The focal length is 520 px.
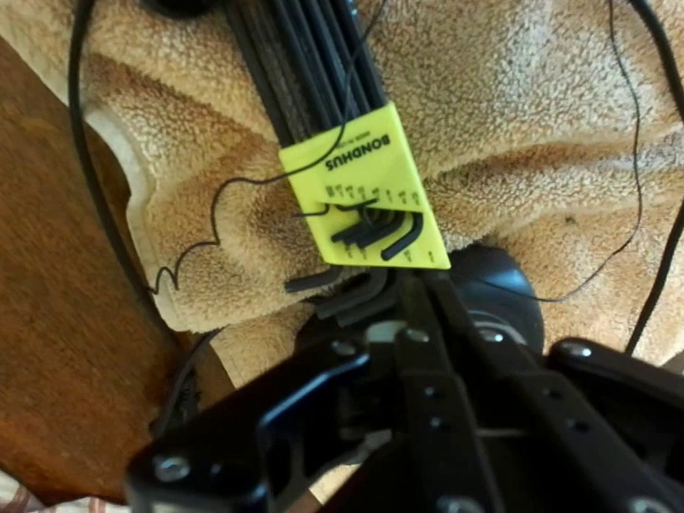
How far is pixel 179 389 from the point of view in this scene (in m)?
0.25

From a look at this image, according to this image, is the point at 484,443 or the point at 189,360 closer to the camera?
the point at 484,443

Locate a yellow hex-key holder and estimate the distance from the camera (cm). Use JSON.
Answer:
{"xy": [360, 167], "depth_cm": 18.8}

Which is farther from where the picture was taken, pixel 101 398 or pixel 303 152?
pixel 101 398

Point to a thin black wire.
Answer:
(635, 168)

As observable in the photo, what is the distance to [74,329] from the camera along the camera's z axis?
23.0 centimetres

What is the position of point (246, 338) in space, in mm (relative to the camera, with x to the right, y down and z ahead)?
(-47, 40, 253)

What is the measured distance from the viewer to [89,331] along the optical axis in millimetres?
233

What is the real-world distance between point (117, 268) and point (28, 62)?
0.09 metres

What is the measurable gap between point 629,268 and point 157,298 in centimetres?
28.3

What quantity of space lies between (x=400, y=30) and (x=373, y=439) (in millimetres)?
158

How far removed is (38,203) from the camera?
0.655 feet

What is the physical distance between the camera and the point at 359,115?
0.18 meters

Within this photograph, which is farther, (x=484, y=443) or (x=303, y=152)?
(x=303, y=152)

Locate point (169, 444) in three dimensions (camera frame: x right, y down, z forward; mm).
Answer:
(-29, 32, 89)

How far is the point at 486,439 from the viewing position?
3.73 inches

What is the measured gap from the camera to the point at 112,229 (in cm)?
21.1

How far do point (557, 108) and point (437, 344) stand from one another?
6.44 inches

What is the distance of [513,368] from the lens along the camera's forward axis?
0.11 metres
